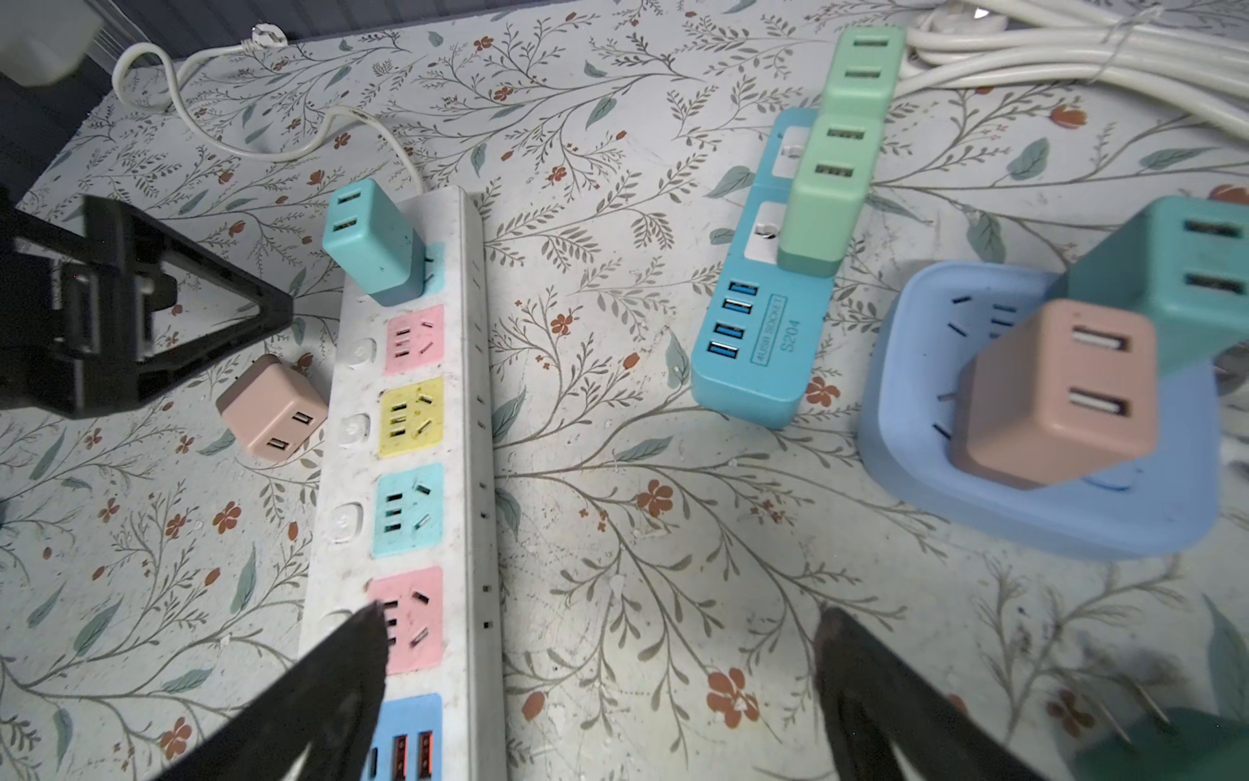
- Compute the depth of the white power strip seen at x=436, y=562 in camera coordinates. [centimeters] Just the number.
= 18.3
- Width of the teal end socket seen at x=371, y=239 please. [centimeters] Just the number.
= 4.2
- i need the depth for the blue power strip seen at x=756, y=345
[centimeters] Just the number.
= 18.9
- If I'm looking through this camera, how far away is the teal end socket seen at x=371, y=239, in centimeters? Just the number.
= 20.6
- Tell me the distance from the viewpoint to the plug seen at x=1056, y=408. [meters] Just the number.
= 0.115
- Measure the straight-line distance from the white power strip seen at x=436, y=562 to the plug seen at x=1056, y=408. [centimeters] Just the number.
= 21.0
